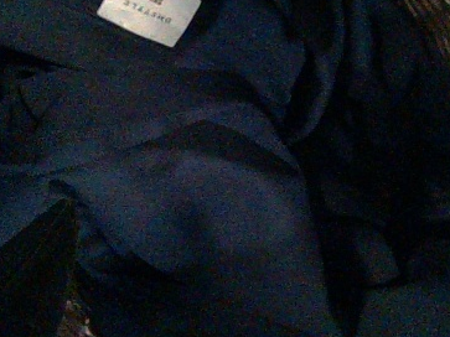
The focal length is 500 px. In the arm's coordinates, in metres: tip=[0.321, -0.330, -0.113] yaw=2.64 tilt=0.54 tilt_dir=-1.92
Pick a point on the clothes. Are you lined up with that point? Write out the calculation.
Clothes: pixel (198, 169)
Where the gripper would land: (265, 154)
Gap right in the picture ≈ -0.028 m
Gap up in the picture ≈ -0.006 m
Picture right, in the arm's axes = (cos(yaw), sin(yaw)) = (cos(2.64), sin(2.64)) = (-0.877, 0.481)
Picture up, in the arm's axes = (-sin(yaw), cos(yaw)) = (-0.481, -0.877)
Move = gap right * picture right + gap up * picture up = -0.028 * (-0.877, 0.481) + (-0.006) * (-0.481, -0.877) = (0.027, -0.008) m
New position = tip + move = (0.321, -0.330) + (0.027, -0.008) = (0.348, -0.338) m
Length of the move = sqrt(0.027^2 + (-0.008)^2) = 0.028 m
Lined up (within 0.02 m)? 0.028 >= 0.02, so no
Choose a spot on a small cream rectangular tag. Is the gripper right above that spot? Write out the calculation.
Small cream rectangular tag: pixel (149, 5)
Where the gripper would land: (265, 154)
Gap right in the picture ≈ -0.050 m
Gap up in the picture ≈ 0.063 m
Picture right, in the arm's axes = (cos(yaw), sin(yaw)) = (cos(2.64), sin(2.64)) = (-0.877, 0.481)
Picture up, in the arm's axes = (-sin(yaw), cos(yaw)) = (-0.481, -0.877)
Move = gap right * picture right + gap up * picture up = -0.050 * (-0.877, 0.481) + 0.063 * (-0.481, -0.877) = (0.014, -0.079) m
New position = tip + move = (0.321, -0.330) + (0.014, -0.079) = (0.335, -0.409) m
Length of the move = sqrt(0.014^2 + (-0.079)^2) = 0.080 m
Lined up (within 0.02 m)? 0.080 >= 0.02, so no
